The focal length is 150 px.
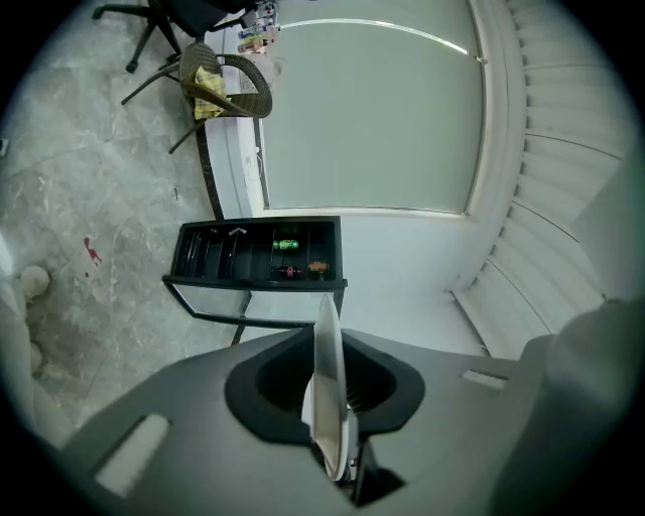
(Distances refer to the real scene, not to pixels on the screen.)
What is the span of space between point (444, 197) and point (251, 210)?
182.4cm

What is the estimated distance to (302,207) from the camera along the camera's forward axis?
1.349 m

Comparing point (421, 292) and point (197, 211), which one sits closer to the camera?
point (197, 211)

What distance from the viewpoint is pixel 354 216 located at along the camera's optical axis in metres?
1.208

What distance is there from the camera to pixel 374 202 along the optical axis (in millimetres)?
1312

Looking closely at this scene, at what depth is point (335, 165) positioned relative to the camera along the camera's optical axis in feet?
3.743

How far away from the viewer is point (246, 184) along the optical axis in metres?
1.025

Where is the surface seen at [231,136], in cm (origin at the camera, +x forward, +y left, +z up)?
(80.7, 64.5, 84.0)

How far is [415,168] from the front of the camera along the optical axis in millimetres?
1112

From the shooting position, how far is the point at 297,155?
3.590 feet

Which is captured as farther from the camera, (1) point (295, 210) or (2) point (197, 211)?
(1) point (295, 210)

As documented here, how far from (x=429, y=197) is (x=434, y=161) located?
13.31 inches

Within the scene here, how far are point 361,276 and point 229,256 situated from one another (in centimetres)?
124.8

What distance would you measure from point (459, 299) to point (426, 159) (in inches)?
69.99

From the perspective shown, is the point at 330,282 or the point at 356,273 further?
the point at 356,273

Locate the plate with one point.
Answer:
[329,389]

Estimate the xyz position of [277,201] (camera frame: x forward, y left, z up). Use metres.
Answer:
(1.316, 0.416, 0.503)

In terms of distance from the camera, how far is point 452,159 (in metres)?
1.018
